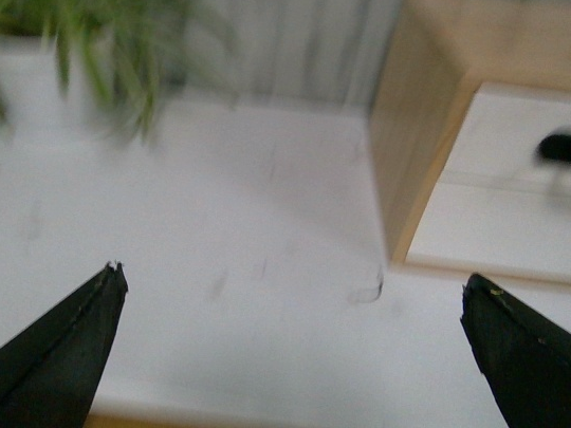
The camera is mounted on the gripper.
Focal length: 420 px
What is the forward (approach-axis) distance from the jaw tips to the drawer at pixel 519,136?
217 mm.

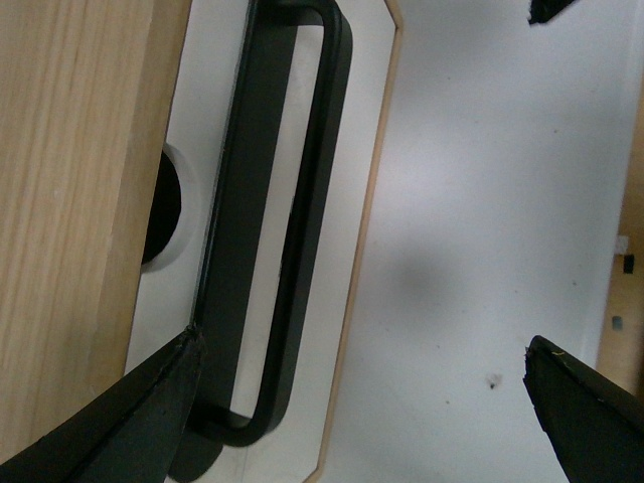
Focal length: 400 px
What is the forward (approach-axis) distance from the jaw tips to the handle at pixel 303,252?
49 mm.

